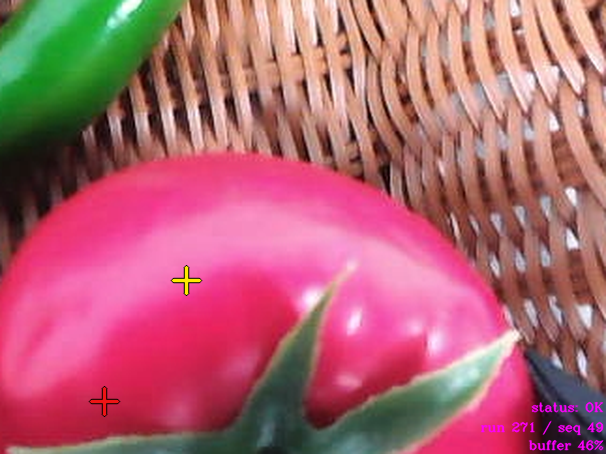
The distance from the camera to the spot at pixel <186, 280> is 10.0 cm.
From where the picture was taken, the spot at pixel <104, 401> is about 9.8 cm away.
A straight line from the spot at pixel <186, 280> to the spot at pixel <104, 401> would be 1.7 cm long.
